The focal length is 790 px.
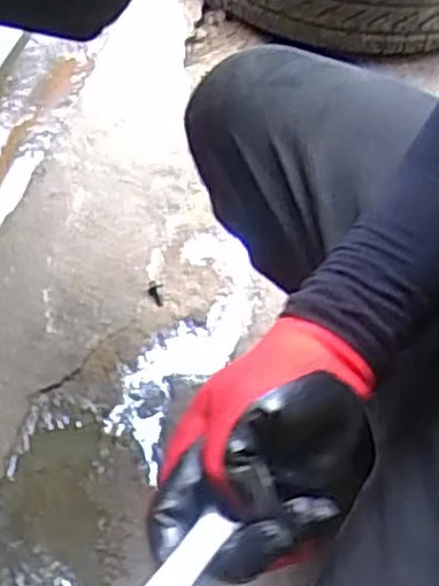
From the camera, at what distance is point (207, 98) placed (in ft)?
2.13

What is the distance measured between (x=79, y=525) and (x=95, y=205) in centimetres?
41.2

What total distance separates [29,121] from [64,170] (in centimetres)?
18.3

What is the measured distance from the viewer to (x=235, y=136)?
24.49 inches

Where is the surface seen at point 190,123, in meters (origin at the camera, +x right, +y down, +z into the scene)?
(-0.026, -0.145, 0.677)

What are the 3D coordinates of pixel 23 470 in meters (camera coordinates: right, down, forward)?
(-0.203, 0.183, 0.809)

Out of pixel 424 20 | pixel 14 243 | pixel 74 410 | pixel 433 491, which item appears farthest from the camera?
pixel 424 20

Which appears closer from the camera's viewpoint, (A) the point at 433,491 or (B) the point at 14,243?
(A) the point at 433,491

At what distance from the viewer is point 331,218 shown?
59.9 centimetres

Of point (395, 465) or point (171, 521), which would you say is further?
point (395, 465)

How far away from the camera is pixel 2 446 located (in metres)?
0.81

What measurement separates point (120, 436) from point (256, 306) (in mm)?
232

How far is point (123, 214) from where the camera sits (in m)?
1.01

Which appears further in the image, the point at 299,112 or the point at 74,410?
the point at 74,410

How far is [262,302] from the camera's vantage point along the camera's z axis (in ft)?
3.14

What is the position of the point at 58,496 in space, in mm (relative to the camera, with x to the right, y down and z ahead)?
(-165, 208, 800)

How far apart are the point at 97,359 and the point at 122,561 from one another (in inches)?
8.89

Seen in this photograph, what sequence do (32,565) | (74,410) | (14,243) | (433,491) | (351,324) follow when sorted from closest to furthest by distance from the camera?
1. (351,324)
2. (433,491)
3. (32,565)
4. (74,410)
5. (14,243)

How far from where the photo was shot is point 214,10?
4.208 feet

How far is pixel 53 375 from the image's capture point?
0.87 metres

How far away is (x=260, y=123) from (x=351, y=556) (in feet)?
1.06

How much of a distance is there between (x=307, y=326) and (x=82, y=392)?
0.49 metres

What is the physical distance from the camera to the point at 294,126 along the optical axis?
0.60 metres
